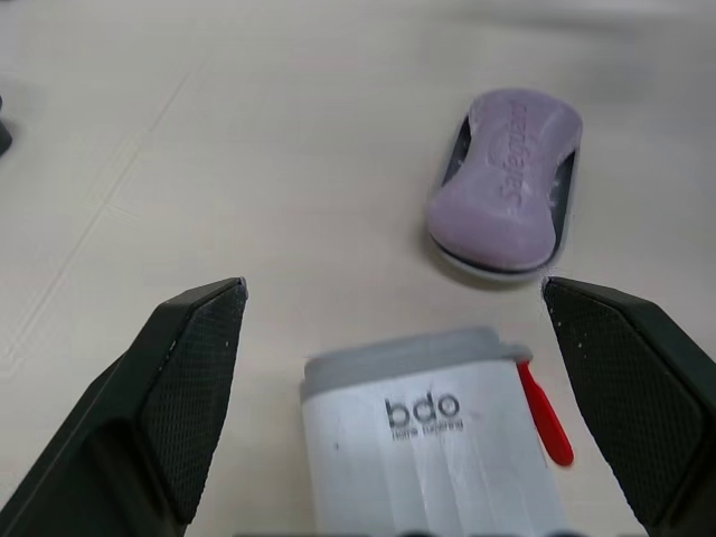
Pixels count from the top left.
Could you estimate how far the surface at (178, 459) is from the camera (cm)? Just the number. 6.6
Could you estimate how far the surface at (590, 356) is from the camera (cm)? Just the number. 8.4
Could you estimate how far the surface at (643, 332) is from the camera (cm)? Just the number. 7.0
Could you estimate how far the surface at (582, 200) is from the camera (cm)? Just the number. 21.3
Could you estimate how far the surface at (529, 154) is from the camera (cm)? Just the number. 19.2
